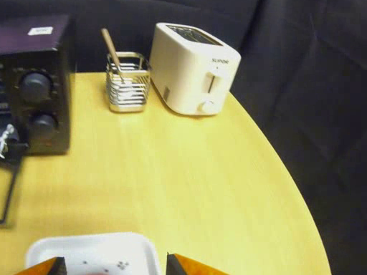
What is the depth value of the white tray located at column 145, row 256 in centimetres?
The white tray located at column 145, row 256 sits about 24.8 cm away.
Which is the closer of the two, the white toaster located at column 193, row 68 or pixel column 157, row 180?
Pixel column 157, row 180 is nearer.
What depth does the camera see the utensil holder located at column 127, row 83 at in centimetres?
Looks like 43.1 cm.
